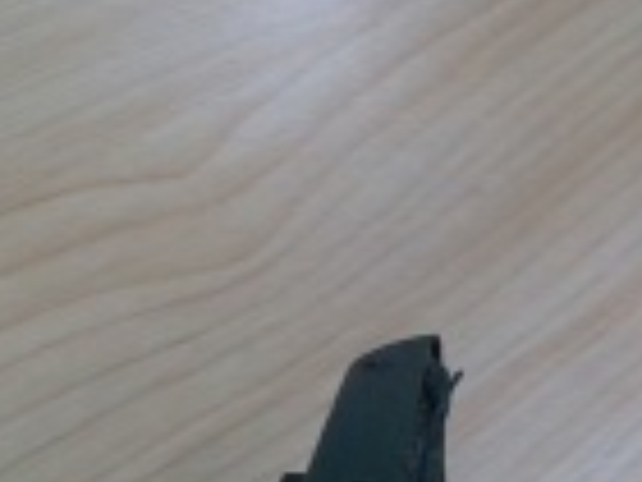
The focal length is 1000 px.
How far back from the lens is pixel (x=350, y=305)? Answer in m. The depth is 0.173 m.
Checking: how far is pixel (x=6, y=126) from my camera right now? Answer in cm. Roughly 21.1 cm from the viewpoint.
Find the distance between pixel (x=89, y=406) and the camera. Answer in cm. It's roughly 16.5 cm from the lens.
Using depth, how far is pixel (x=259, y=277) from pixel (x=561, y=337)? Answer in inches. My estimate is 2.1 in.
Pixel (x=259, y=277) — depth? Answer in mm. 179 mm, roughly.
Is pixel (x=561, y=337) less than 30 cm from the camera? Yep.
